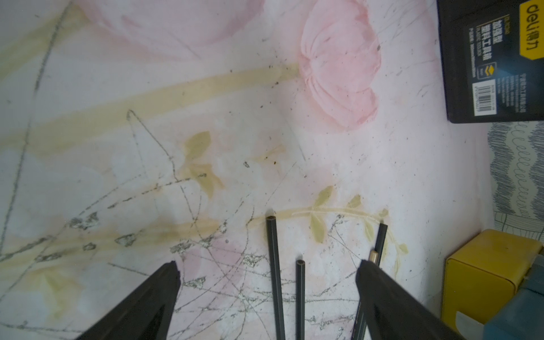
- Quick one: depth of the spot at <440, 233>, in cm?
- Roughly 30.9 centimetres
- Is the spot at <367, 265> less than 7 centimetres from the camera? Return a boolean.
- False
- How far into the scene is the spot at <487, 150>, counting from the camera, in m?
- Roughly 0.399 metres
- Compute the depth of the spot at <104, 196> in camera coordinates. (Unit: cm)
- Roughly 9.6 centimetres
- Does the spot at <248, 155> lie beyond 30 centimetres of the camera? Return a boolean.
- False
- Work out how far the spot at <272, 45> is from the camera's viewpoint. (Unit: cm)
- Roughly 13.5 centimetres
